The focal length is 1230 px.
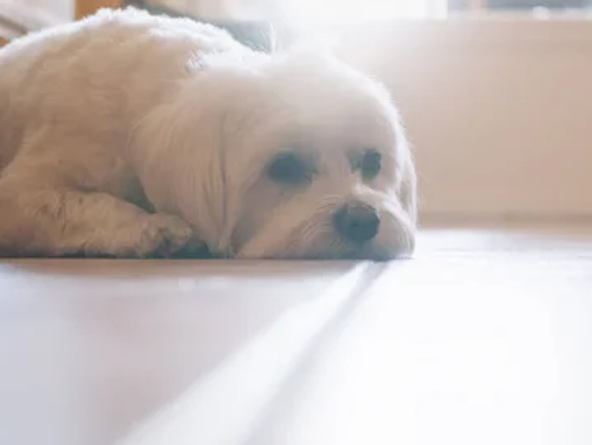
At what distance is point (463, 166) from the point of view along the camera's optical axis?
3392mm

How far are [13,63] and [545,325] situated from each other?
47.6 inches

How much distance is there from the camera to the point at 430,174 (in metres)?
3.39

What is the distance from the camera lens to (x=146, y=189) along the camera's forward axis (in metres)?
1.65

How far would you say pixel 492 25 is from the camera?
337 cm

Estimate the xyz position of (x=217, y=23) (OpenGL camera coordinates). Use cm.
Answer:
(-17, 44, -274)

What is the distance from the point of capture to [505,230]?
2.57m

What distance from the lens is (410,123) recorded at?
3395 mm

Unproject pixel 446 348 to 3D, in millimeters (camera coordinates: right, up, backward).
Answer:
(94, -79, -769)

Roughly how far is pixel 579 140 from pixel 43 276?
2329 mm

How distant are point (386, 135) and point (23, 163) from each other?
19.6 inches

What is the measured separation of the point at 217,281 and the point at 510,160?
2.28m

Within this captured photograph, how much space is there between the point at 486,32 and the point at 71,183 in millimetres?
1939

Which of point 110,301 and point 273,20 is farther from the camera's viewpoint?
point 273,20

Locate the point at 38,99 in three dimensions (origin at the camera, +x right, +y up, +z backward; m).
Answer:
(-0.37, 0.18, -1.78)

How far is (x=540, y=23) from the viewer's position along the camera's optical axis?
3.36m

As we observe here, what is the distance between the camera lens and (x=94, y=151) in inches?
66.3

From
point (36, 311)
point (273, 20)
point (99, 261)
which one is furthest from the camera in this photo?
point (273, 20)

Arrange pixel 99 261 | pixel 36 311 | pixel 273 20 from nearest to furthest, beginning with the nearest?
1. pixel 36 311
2. pixel 99 261
3. pixel 273 20

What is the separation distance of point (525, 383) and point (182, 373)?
0.60ft

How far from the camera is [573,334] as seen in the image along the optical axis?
2.75ft

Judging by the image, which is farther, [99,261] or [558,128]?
[558,128]

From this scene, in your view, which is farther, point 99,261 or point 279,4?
point 279,4
